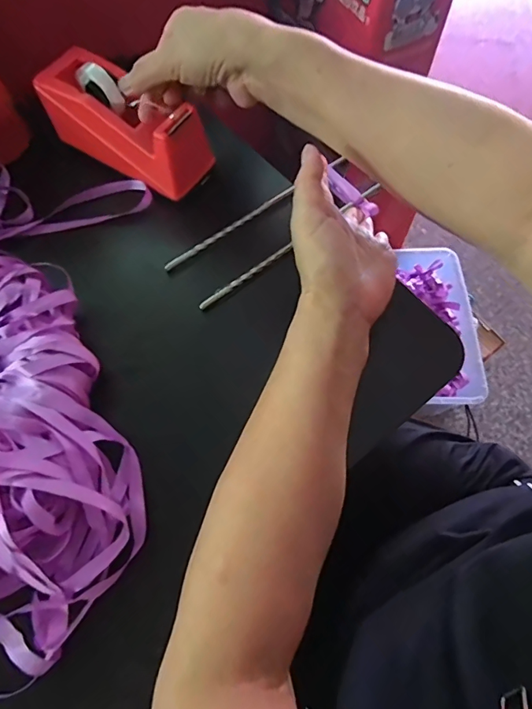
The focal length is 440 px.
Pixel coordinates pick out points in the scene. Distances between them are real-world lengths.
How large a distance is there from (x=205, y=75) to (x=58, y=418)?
0.853 ft

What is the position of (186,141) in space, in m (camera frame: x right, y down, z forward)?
(-0.068, -0.182, 0.379)

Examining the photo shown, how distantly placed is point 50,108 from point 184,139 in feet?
0.444

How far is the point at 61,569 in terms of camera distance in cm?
27.6

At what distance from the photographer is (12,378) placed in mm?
302

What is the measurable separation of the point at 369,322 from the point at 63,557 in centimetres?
25.1

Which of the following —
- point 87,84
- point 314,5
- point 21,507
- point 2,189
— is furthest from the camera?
point 314,5

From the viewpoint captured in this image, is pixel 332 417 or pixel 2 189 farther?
pixel 2 189

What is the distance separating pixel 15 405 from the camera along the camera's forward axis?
28.6cm

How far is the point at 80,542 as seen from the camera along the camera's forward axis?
289mm

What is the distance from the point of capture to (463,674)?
0.235 m

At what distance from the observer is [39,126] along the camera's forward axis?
0.485 metres

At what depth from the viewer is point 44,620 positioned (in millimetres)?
267

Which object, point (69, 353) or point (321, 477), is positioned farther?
point (69, 353)

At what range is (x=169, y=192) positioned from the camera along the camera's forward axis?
0.397m

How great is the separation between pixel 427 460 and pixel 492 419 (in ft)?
2.492

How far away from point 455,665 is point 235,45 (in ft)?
1.311

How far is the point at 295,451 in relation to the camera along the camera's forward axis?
0.843ft

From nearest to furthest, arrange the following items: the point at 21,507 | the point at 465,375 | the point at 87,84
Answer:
1. the point at 21,507
2. the point at 87,84
3. the point at 465,375

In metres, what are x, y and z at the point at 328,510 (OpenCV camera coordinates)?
(0.037, 0.092, 0.261)

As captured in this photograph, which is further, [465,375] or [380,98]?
[465,375]

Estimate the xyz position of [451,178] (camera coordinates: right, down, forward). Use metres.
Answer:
(0.123, -0.116, 0.294)

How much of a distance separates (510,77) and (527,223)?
1.932m
